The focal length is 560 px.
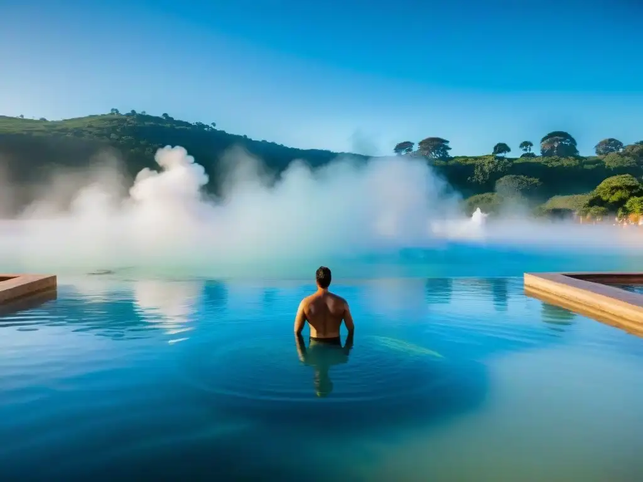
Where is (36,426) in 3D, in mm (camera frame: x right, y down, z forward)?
(-2498, 1624, 4918)

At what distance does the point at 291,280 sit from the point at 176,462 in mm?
10791

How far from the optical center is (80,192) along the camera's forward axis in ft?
241

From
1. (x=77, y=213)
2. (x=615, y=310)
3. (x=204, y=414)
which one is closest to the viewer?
(x=204, y=414)

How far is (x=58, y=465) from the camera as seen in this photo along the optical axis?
418 centimetres

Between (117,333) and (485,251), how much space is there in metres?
19.8

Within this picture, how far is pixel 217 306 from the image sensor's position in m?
11.0

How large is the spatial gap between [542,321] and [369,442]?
19.5 feet

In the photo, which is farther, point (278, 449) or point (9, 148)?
point (9, 148)

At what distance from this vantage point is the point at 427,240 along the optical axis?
105ft

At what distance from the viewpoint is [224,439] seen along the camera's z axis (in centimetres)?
471

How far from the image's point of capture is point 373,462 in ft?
14.2

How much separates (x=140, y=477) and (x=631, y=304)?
8.24m

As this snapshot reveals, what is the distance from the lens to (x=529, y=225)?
50.1 meters

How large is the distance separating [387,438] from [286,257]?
57.8 feet

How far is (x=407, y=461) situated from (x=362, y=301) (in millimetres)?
7290

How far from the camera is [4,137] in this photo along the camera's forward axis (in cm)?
7969

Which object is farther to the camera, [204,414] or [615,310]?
[615,310]

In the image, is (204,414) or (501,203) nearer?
(204,414)

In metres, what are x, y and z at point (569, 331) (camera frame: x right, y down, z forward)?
(3.88, 1.41, 8.78)

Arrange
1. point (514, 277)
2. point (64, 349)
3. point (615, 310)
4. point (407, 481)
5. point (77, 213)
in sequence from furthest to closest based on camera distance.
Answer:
point (77, 213)
point (514, 277)
point (615, 310)
point (64, 349)
point (407, 481)

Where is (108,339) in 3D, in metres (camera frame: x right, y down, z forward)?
(-3.08, 1.42, 8.14)

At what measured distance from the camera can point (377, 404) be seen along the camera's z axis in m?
5.45
